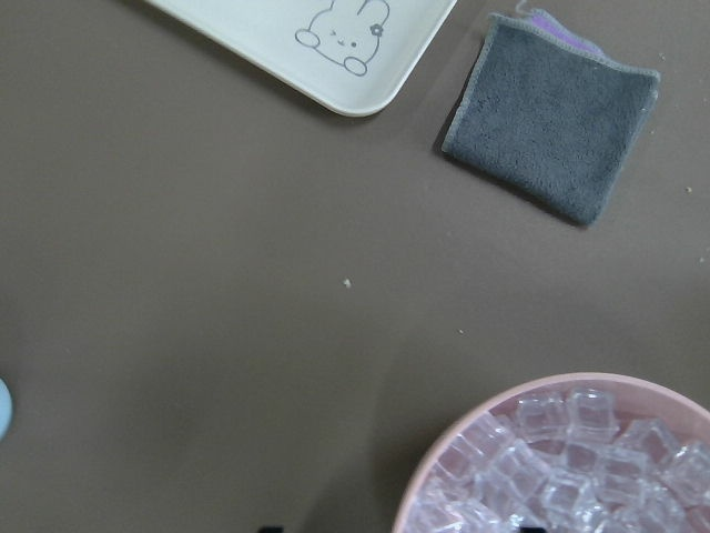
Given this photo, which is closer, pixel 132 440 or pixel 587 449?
pixel 587 449

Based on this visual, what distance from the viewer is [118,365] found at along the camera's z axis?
33.6cm

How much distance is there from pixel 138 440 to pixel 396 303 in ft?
0.62

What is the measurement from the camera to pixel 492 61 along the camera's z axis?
37.0cm

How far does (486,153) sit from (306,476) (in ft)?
0.81

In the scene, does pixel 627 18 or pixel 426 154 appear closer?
pixel 426 154

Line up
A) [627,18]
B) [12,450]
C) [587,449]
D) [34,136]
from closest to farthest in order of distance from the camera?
[587,449] < [12,450] < [34,136] < [627,18]

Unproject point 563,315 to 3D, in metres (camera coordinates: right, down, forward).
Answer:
(0.142, 0.035, 0.353)

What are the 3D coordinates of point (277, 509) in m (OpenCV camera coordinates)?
(-0.050, 0.155, 0.326)

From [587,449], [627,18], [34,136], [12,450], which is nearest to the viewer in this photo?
[587,449]

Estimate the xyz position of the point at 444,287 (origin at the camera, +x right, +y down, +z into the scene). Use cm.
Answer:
(6.1, 1.5, 35.3)

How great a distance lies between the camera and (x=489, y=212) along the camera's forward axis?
1.190ft

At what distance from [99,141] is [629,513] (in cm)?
40.2

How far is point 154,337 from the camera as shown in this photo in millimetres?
340

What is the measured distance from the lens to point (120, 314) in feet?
1.12

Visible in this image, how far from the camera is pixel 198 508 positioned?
32.5 centimetres

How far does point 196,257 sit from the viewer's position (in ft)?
1.15

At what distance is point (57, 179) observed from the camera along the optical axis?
35.4 cm

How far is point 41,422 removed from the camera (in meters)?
0.33

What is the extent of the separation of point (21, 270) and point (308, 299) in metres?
0.19

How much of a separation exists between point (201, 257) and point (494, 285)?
7.95 inches

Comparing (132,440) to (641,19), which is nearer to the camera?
(132,440)

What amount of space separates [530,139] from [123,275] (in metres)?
0.29
